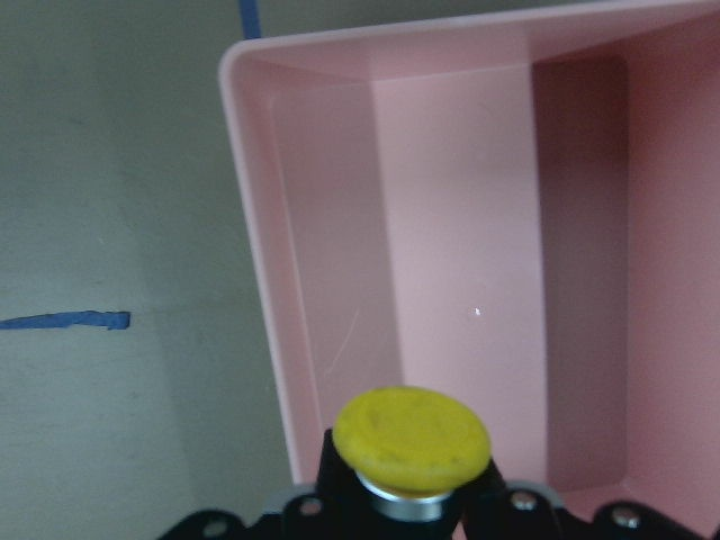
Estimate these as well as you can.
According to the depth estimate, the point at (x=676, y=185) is 29.6cm from the camera.
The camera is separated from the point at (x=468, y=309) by 34.3cm.
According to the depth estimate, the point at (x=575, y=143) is 32.4cm from the camera.
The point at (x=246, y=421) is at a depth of 35.1cm.
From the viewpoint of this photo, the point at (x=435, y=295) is 33.9cm away.
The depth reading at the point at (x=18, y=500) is 35.4cm.
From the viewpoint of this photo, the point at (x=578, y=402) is 36.5cm away.
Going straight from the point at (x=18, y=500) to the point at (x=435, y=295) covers 31.6cm.
